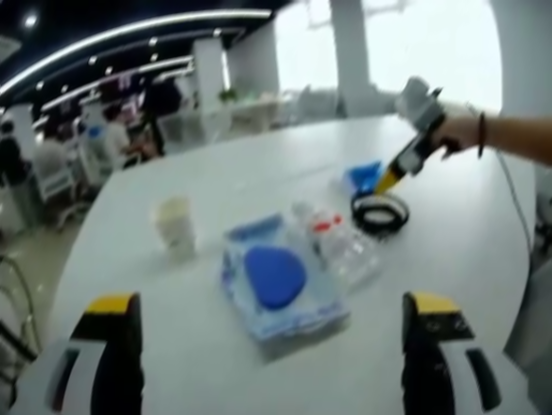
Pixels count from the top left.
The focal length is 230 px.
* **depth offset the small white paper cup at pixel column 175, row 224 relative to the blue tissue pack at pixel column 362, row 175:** -0.6ft
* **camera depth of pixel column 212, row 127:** 8.9ft
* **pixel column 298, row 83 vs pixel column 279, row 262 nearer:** Pixel column 279, row 262
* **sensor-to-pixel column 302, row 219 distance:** 1.2ft
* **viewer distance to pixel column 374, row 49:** 7.0ft
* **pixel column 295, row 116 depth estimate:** 8.4ft
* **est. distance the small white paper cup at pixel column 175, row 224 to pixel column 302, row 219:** 0.6ft
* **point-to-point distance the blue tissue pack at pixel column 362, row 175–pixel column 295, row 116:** 7.6ft
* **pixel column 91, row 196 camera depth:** 7.8ft
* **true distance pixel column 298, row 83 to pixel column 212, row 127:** 6.8ft
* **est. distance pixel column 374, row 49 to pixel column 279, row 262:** 9.7ft
